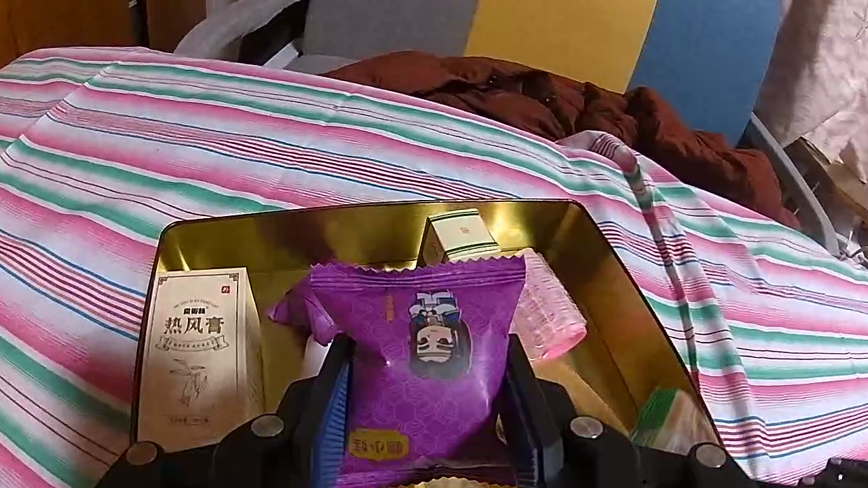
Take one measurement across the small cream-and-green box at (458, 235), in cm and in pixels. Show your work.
Actual span ≈ 3.6 cm
Edges: (421, 241), (488, 231)
Apparent span = √((488 - 421)² + (241 - 231)²) = 68 px
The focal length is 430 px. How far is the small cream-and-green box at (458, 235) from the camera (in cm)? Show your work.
Distance = focal length · actual span / apparent span = 430 · 3.6 / 68 = 22.8 cm
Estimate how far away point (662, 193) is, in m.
0.434
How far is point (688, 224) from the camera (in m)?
0.405
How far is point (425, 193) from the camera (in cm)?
34.8
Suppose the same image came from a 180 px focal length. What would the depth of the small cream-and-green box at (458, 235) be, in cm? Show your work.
Distance = focal length · actual span / apparent span = 180 · 3.6 / 68 = 9.5 cm
